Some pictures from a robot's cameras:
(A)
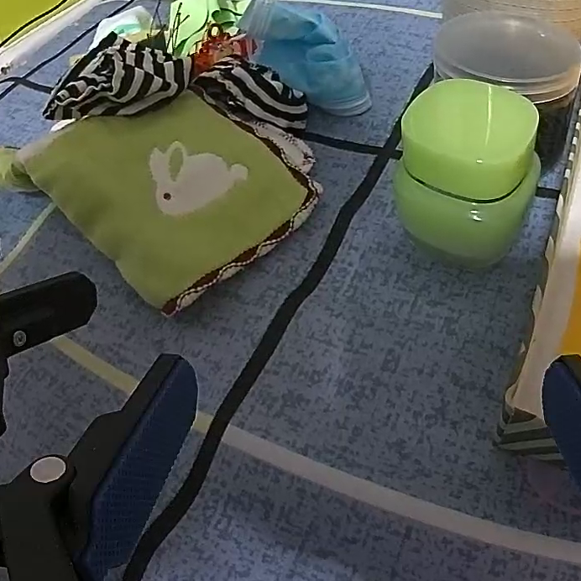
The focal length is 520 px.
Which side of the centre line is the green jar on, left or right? right
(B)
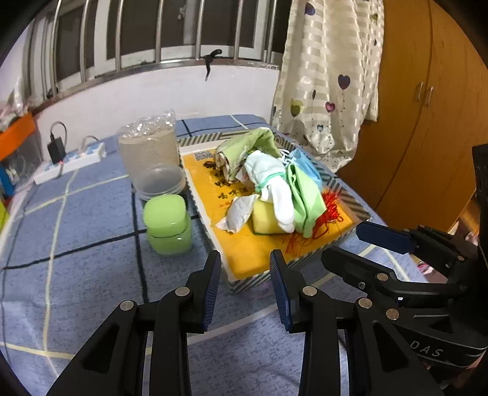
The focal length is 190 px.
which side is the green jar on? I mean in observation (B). left
